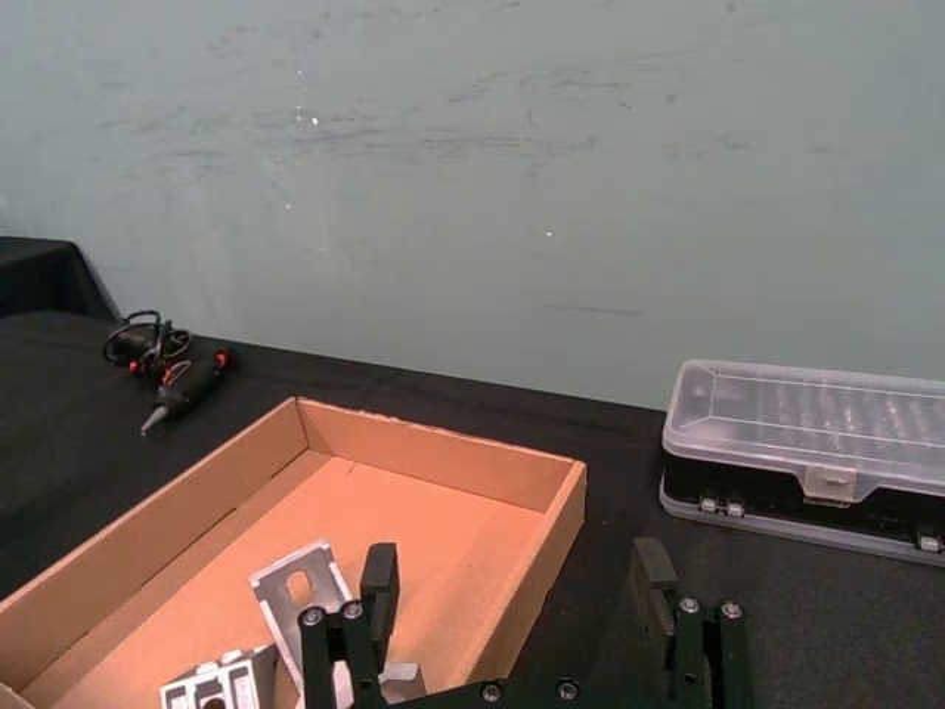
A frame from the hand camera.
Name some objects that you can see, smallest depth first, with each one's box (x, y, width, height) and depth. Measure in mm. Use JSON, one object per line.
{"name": "silver metal bracket", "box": [250, 539, 175, 170], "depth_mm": 260}
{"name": "clear plastic case", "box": [662, 360, 283, 204], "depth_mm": 268}
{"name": "orange cardboard box", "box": [0, 399, 585, 310], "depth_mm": 315}
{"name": "black electric screwdriver", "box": [140, 349, 93, 87], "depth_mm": 465}

